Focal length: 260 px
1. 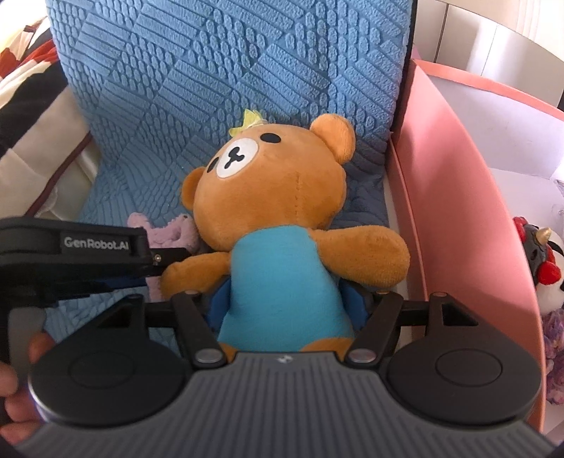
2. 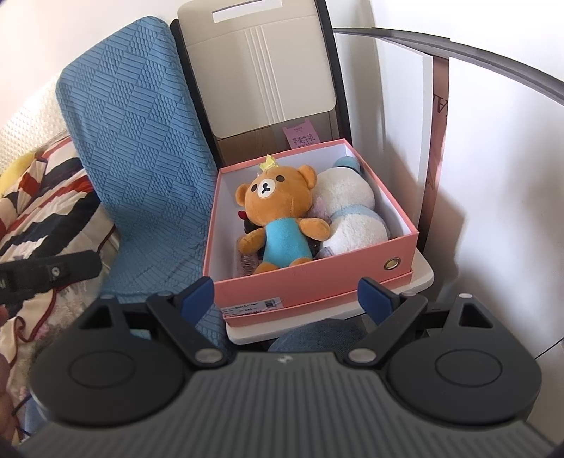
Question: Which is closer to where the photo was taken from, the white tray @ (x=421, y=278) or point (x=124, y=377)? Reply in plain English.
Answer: Looking at the white tray @ (x=421, y=278) and point (x=124, y=377), the camera sits closer to point (x=124, y=377).

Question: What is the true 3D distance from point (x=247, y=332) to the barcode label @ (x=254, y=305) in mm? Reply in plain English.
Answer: The Euclidean distance from point (x=247, y=332) to the barcode label @ (x=254, y=305) measures 50 mm.

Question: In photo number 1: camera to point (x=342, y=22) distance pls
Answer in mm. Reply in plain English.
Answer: The distance between the lens and point (x=342, y=22) is 149 mm.

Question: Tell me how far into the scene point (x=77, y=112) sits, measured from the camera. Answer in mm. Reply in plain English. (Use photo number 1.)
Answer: Looking through the camera, point (x=77, y=112) is about 209 mm away.

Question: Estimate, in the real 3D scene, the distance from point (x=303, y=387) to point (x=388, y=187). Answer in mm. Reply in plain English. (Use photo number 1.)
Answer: The actual distance between point (x=303, y=387) and point (x=388, y=187) is close to 207 mm.

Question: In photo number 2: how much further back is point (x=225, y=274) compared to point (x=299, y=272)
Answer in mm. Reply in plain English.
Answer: Behind point (x=299, y=272), at a greater camera distance, sits point (x=225, y=274), by 64 mm.

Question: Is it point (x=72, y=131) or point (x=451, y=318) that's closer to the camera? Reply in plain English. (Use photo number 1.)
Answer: Of point (x=72, y=131) and point (x=451, y=318), the lower depth value goes to point (x=451, y=318).

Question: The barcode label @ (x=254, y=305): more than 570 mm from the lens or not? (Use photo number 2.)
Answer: No.

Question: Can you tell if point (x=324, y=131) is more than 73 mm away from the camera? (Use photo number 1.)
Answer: Yes.

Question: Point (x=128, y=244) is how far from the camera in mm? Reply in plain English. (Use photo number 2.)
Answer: Looking through the camera, point (x=128, y=244) is about 630 mm away.

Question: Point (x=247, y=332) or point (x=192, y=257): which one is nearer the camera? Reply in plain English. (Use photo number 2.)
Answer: When point (x=247, y=332) and point (x=192, y=257) are compared by distance to the camera, the closer is point (x=247, y=332).

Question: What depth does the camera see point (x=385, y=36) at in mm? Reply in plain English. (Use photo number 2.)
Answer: The camera sees point (x=385, y=36) at a depth of 424 mm.

